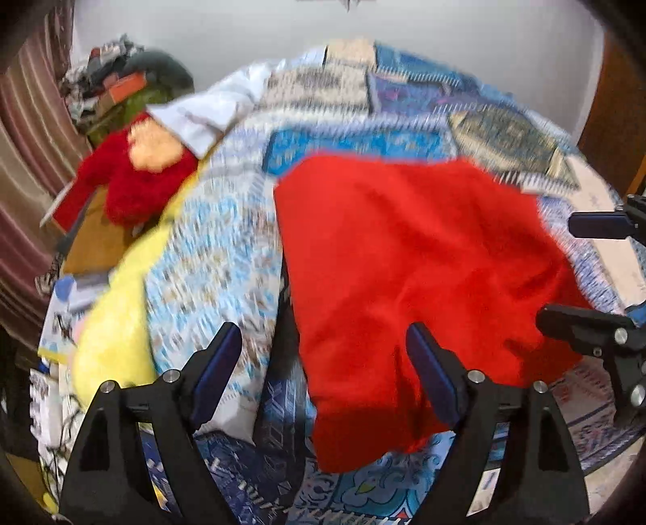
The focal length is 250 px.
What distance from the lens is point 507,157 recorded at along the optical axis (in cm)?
26.1

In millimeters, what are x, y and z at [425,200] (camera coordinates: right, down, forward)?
(82, -48, 185)

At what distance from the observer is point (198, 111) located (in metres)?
0.39

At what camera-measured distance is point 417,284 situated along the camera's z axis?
157mm

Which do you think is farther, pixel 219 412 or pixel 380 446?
pixel 219 412

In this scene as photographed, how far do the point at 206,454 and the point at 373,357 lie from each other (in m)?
0.16

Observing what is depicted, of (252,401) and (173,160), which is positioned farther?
(173,160)

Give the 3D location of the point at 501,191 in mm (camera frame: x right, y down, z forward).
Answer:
(155, -60, 170)

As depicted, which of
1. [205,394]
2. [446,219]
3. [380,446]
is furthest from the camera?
[446,219]

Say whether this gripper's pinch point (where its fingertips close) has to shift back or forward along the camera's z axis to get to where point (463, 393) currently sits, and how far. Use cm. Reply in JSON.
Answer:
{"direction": "back", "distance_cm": 6.9}

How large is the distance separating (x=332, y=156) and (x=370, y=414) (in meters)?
0.20

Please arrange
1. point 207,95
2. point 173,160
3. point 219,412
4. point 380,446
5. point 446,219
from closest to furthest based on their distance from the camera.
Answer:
point 380,446 → point 219,412 → point 446,219 → point 173,160 → point 207,95

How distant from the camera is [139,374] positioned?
0.386 feet

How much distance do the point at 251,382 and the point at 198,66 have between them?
1678mm

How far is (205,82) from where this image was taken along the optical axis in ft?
3.68

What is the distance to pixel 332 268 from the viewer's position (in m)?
0.15

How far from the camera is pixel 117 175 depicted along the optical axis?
0.914 ft

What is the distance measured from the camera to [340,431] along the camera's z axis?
0.364 ft

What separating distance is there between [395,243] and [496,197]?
0.10 metres

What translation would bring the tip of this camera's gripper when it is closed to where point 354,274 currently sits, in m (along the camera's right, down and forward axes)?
(0.019, -0.026, 0.021)

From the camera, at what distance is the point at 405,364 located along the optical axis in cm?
12.6

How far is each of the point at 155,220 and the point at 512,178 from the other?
0.53m

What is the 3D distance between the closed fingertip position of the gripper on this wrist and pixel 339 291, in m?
0.02

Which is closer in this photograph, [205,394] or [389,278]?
[205,394]

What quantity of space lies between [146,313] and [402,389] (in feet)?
0.58

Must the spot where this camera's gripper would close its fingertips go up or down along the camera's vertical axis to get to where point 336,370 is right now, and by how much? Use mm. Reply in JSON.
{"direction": "down", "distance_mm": 25}

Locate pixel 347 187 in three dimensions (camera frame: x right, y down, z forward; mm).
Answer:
(18, -55, 185)
